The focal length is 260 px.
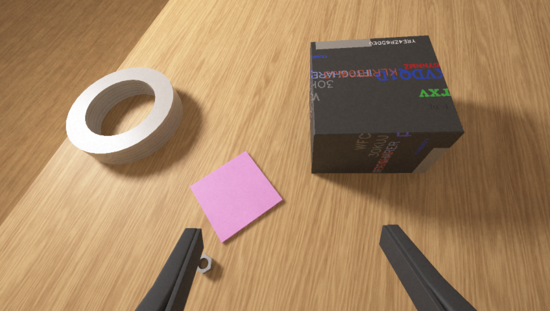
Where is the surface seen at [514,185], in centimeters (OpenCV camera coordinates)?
(20.2, 2.5, 21.6)

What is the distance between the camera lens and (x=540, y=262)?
18.8cm

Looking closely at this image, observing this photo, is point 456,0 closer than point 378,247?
No

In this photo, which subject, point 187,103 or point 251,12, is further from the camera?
point 251,12

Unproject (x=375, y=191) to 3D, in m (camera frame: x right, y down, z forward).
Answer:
(0.089, 0.032, 0.226)

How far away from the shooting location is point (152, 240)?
22.5 centimetres

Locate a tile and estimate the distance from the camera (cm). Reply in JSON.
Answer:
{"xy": [235, 195], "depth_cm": 23.4}

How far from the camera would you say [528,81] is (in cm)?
26.5

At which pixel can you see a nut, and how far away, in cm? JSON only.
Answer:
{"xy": [209, 266], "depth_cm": 20.3}

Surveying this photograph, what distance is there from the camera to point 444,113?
179 mm

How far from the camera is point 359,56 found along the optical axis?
0.214 m

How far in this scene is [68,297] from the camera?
0.686ft

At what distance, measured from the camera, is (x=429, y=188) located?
0.222m

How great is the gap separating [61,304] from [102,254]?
4.3 cm

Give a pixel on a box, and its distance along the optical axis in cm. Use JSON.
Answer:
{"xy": [379, 106], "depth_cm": 18.8}

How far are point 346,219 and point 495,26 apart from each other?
30.6cm

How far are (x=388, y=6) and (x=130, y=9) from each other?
1.686 m

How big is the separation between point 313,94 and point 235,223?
0.126 metres

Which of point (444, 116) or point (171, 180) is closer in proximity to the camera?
point (444, 116)

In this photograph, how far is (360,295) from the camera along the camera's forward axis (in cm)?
19.0
